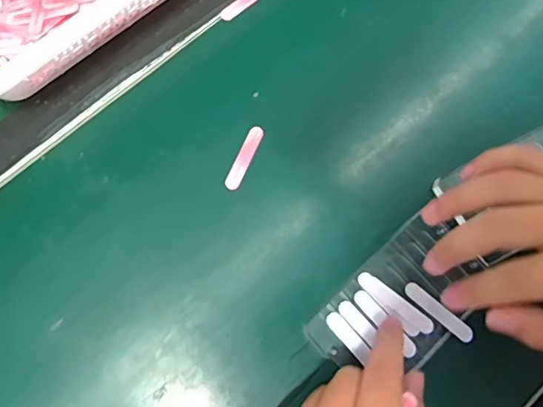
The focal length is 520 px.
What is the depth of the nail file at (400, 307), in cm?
34.8
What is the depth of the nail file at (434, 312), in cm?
34.5
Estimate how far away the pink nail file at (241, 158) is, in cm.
38.7
